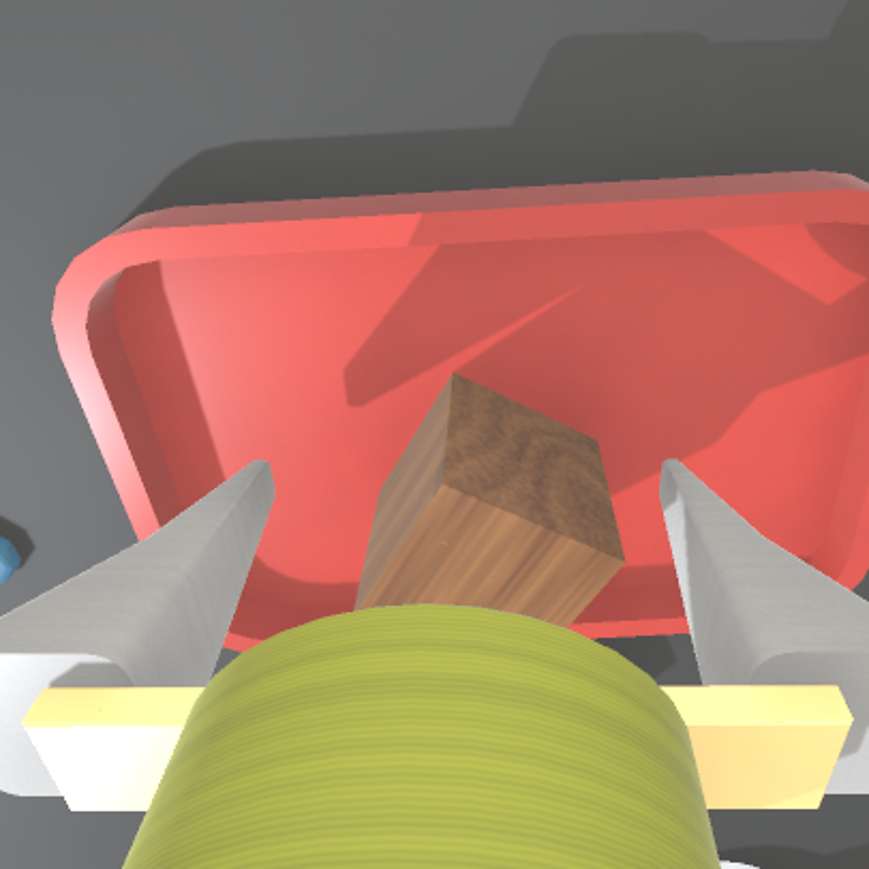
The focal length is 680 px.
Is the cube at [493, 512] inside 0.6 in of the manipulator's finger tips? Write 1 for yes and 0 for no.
0
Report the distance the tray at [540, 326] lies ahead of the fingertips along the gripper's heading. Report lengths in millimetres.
roughly 17 mm
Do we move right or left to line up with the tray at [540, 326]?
right
